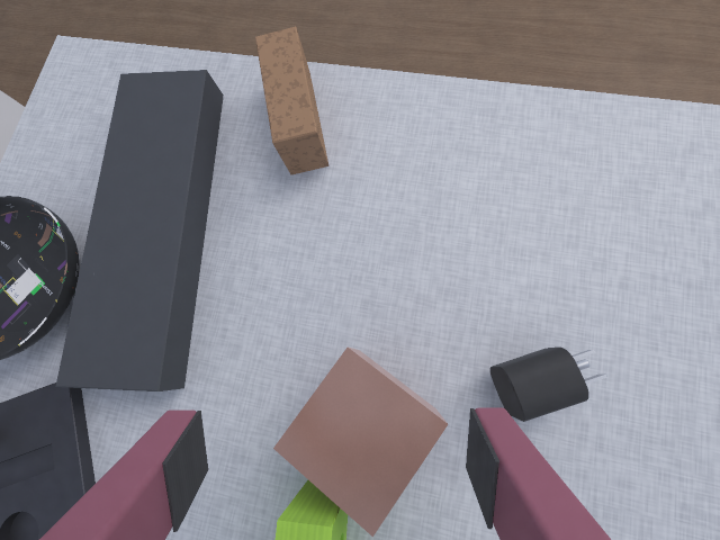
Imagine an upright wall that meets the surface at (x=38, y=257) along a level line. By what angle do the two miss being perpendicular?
Roughly 0°

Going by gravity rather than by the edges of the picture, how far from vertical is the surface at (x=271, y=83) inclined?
Roughly 90°

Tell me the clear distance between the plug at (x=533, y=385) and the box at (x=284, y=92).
Roughly 16.4cm

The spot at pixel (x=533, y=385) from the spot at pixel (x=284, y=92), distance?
Roughly 21.3cm

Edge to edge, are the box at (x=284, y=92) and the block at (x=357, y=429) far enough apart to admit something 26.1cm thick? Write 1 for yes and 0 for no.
0

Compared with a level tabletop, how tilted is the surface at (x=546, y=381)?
Roughly 0°

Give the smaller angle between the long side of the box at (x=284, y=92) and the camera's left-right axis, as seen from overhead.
Roughly 78°

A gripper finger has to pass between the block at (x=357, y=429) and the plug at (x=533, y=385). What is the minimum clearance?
Roughly 3.6cm

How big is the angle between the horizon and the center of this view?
Roughly 75°

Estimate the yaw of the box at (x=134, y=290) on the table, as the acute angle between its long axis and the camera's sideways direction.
Roughly 88°

